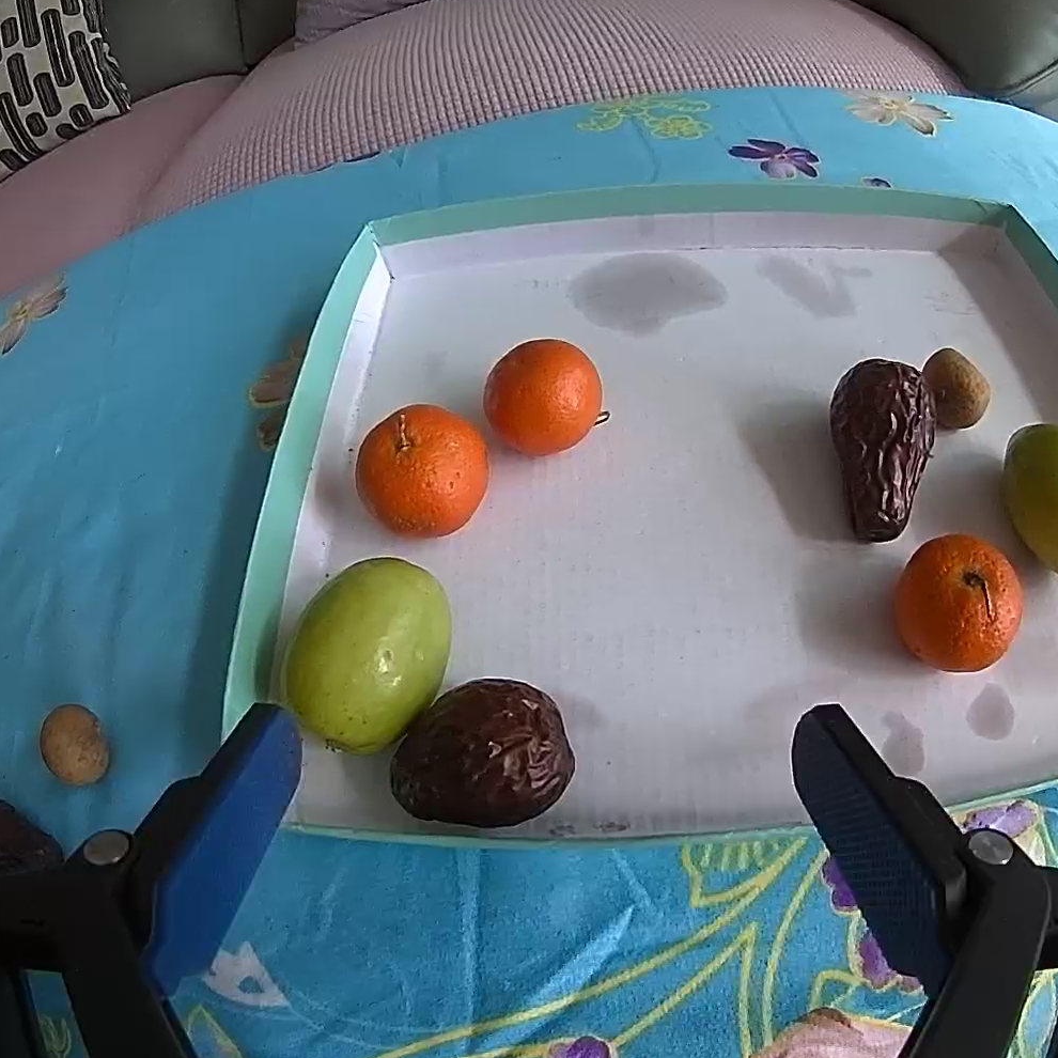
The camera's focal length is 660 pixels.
(1) Suppose I flip the picture like a mirror. Where does the green fruit at (x=370, y=653) land relative to the small tan fruit at (x=958, y=383): left or right?
Solution: Right.
(2) If the small tan fruit at (x=958, y=383) were slid straight up to the top edge of the photo, would it still be in the left half?
Solution: No.
(3) If the hand sits mid-frame, which side of it, right or left, has more room to spare because of the green fruit at (x=370, y=653)?
Solution: Right.
